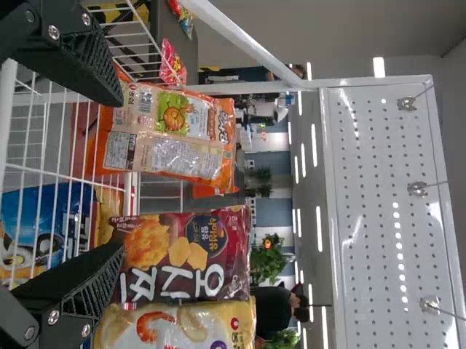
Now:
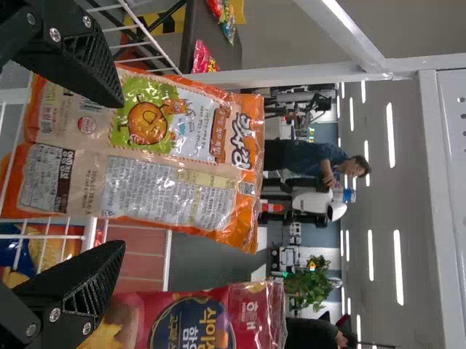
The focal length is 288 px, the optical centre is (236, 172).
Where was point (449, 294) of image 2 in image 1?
[331, 200]
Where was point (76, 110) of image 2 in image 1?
[136, 112]
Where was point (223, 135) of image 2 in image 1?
[214, 124]
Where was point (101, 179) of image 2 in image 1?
[151, 150]
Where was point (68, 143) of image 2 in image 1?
[133, 130]
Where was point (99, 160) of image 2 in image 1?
[149, 139]
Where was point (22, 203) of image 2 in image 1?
[106, 165]
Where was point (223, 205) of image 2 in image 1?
[216, 164]
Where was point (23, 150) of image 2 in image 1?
[104, 135]
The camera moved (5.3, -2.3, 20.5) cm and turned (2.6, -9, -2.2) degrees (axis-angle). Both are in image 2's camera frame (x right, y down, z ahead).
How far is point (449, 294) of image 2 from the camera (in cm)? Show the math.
Match in image 1: (331, 200)
Lens distortion: small
Without the rotation = (331, 200) rotated by (-2.6, 9, 2.2) degrees = (384, 220)
Disparity in y = 220 - 294 = -74 px
Pixels from centre = 220 - 172 = 48 px
Depth = (focal length · move down - pixels from centre · move ahead) / disparity = (288 · (-2.3) - 48 · 20.5) / (-74) = (-662.4 - 984) / (-74) = -1646.4 / (-74) = 22.2 cm
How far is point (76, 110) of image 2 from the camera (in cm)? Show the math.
Match in image 1: (136, 112)
Lens distortion: small
Without the rotation = (136, 112) rotated by (-2.6, 9, 2.2) degrees = (187, 125)
Disparity in x = 187 - 76 = 111 px
Pixels from centre = 187 - 236 = -49 px
Depth = (focal length · move right - pixels from centre · move ahead) / disparity = (288 · 5.3 - (-49) · 20.5) / 111 = (1526.4 - (-1004.5)) / 111 = 2530.9 / 111 = 22.8 cm
